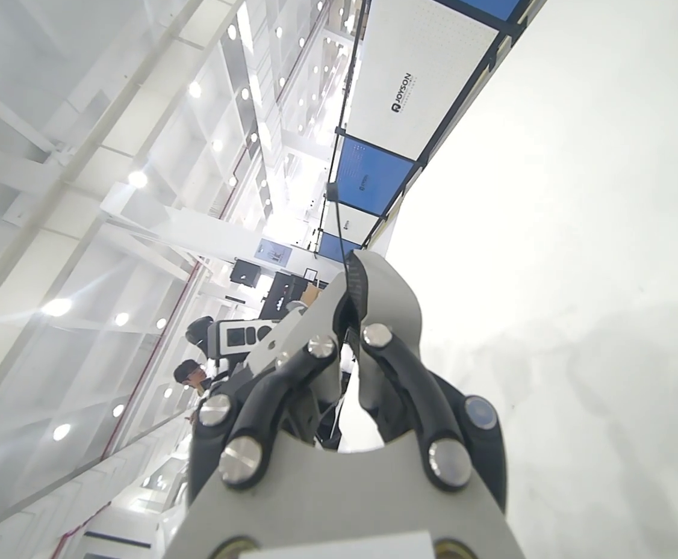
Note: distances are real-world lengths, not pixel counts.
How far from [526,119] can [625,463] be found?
28.6cm

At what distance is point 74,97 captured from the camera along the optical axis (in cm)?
532.7

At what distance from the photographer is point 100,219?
5415mm

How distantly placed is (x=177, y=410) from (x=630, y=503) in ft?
32.968

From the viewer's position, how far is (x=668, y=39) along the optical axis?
138mm

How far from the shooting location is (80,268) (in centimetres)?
563.8

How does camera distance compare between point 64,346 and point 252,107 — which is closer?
point 64,346

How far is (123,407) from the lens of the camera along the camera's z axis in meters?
7.515

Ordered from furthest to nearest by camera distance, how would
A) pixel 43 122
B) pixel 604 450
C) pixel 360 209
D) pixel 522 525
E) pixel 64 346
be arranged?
1. pixel 64 346
2. pixel 43 122
3. pixel 360 209
4. pixel 522 525
5. pixel 604 450

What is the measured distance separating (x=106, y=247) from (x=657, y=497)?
7.696 metres

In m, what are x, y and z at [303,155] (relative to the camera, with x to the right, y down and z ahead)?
(-0.960, -3.706, 8.046)

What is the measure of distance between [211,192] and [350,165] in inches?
225.02

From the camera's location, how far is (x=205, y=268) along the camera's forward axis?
26.469 ft

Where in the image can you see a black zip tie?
(340, 227)

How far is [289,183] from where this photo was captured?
8.103 metres

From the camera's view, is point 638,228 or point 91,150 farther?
point 91,150

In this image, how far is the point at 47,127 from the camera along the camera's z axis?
16.836 ft

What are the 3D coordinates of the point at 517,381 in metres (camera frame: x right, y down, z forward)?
(0.119, 0.067, 0.171)
